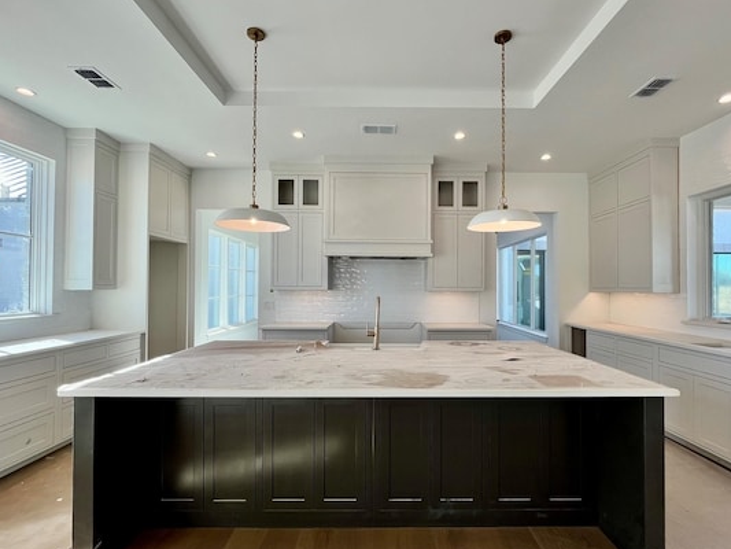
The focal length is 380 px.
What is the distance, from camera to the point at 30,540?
207cm

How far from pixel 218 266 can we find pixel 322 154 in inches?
101

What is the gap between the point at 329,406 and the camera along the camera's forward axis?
2.07 metres

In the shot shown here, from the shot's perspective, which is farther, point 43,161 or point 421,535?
point 43,161

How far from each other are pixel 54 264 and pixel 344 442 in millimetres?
3228

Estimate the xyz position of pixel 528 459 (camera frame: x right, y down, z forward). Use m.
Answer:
(0.90, 1.01, 2.03)

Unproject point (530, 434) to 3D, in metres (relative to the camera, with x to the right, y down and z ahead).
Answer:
(0.91, 0.88, 2.03)

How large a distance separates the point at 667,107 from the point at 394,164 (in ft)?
7.97

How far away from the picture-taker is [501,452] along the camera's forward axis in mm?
2028

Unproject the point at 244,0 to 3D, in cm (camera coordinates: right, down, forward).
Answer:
(-65, -148, 213)

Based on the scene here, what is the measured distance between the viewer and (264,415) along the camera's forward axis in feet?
6.80

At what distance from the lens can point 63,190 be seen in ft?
12.0

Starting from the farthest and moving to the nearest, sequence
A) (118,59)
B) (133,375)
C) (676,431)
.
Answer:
(676,431) → (118,59) → (133,375)

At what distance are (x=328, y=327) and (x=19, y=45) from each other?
10.5 feet

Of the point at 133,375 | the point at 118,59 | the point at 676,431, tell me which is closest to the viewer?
the point at 133,375

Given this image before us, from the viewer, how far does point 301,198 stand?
4.47m

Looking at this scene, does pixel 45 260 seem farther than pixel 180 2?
Yes

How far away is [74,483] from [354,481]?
1.30 metres

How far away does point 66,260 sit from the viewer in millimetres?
3676

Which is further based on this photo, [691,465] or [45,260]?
[45,260]

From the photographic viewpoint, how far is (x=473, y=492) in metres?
2.03

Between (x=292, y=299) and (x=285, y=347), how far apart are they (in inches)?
81.4

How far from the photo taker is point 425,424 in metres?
2.04
